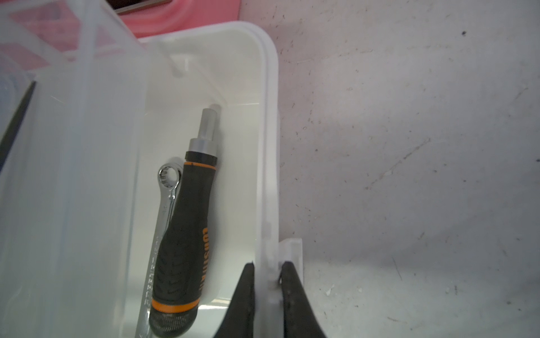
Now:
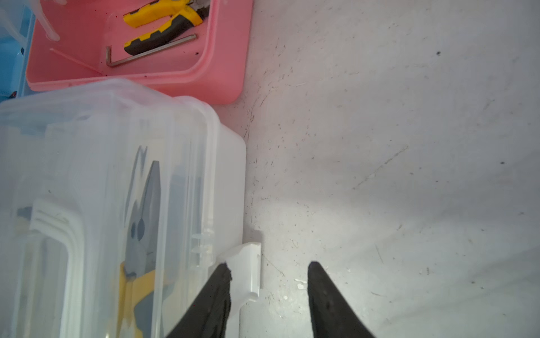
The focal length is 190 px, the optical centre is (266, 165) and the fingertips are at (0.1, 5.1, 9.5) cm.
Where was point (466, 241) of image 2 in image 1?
[500, 252]
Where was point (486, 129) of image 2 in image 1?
[518, 121]
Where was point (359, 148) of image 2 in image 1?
[373, 140]
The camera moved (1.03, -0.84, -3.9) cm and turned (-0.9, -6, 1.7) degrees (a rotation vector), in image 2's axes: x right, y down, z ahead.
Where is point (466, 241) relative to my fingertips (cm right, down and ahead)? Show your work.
Match in image 1: (500, 252)
Lens distortion: small
With the camera's turn undone = (500, 252) rotated by (0.9, 6, -1.7) degrees = (559, 253)
Disparity in x = 559 - 466 = 93 px
Pixels from centre = 559 - 266 = 293 px
Depth = (focal length * move right - pixels from centre * move ahead) / disparity = (190 * 1.03 - 293 * (-3.9)) / 93 = (195.7 - (-1142.7)) / 93 = 1338.4 / 93 = 14.4 cm
Right of the camera ≈ 15.3 cm
Down from the camera ≈ 5.4 cm
Offset = (right, down, depth) - fingertips = (15.3, 5.4, 14.4) - (0.1, 5.1, 9.5) = (15.2, 0.3, 4.9) cm
Would the fingertips close on that exact spot? no
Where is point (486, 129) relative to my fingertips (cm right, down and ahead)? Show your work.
Match in image 1: (518, 121)
Lens distortion: small
With the camera's turn undone = (518, 121) rotated by (0.9, 6, -1.7) degrees = (582, 101)
Disparity in x = 582 - 486 = 96 px
Pixels from centre = 582 - 266 = 316 px
Depth = (focal length * move right - pixels from centre * move ahead) / disparity = (190 * 1.03 - 316 * (-3.9)) / 96 = (195.7 - (-1232.4)) / 96 = 1428.1 / 96 = 14.9 cm
Right of the camera ≈ 17.4 cm
Down from the camera ≈ -2.6 cm
Offset = (right, down, depth) - fingertips = (17.4, -2.6, 14.9) - (0.1, 5.1, 9.5) = (17.3, -7.7, 5.4) cm
Would the fingertips close on that exact spot? no
